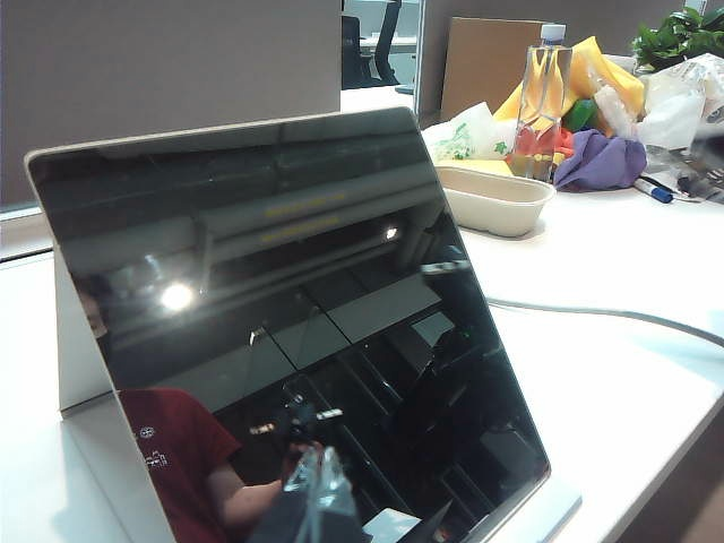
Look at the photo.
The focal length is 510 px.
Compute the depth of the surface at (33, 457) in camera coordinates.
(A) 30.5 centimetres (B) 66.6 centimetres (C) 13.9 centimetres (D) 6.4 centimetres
A
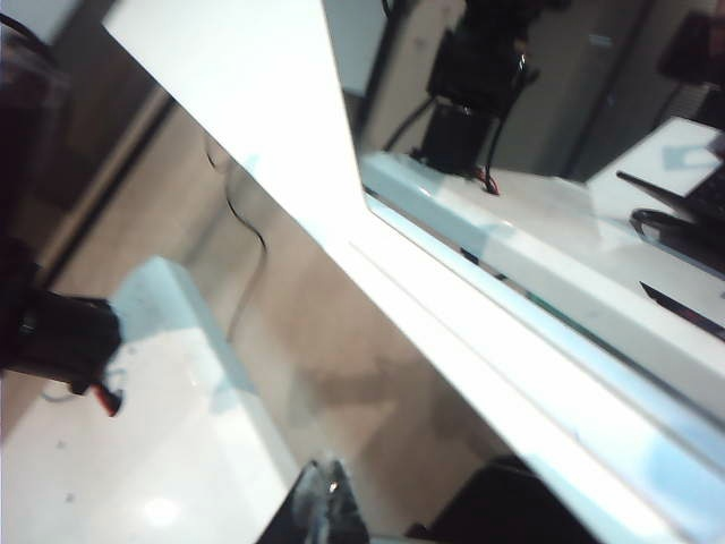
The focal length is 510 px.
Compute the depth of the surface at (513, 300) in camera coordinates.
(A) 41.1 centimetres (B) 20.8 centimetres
B
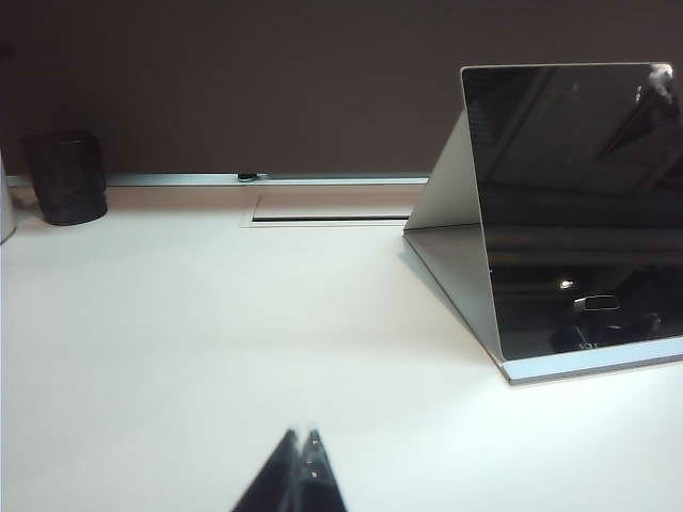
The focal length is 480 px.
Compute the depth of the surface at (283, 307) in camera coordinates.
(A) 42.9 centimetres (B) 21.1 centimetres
A
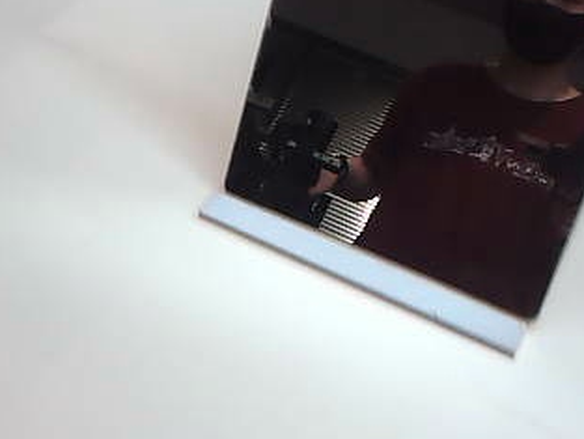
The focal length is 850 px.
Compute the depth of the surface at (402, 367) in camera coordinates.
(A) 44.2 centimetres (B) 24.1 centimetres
A
